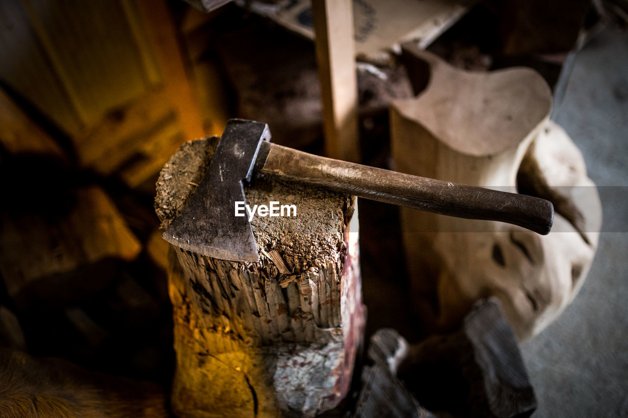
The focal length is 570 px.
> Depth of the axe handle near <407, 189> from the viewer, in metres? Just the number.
0.643
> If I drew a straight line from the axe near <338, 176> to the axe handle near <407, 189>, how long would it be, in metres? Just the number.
0.080
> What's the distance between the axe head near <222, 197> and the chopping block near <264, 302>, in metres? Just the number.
0.132
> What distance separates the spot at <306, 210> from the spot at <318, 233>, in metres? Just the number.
0.036
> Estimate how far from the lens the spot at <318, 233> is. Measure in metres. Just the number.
0.626
